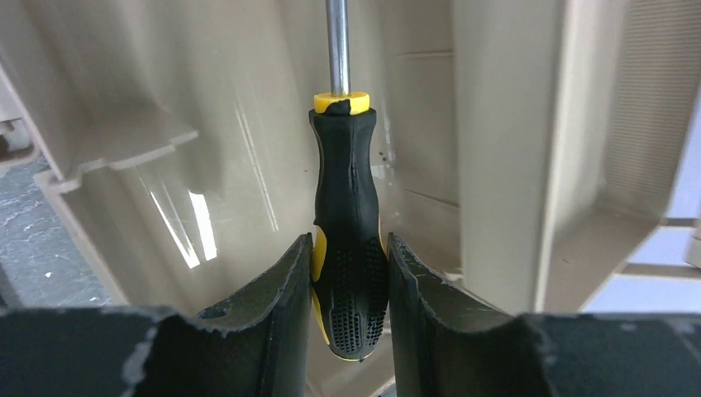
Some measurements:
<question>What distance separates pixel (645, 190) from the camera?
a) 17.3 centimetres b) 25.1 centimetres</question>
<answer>b</answer>
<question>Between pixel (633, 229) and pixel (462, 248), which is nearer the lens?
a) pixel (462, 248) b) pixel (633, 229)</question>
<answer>a</answer>
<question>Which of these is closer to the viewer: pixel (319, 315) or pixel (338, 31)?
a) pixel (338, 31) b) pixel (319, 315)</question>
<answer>a</answer>
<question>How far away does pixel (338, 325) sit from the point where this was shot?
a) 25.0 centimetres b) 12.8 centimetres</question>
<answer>b</answer>
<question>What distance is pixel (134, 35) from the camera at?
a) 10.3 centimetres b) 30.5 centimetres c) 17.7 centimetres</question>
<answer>c</answer>
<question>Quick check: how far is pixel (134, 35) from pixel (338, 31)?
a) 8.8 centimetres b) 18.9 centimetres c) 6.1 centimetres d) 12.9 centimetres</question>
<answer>d</answer>
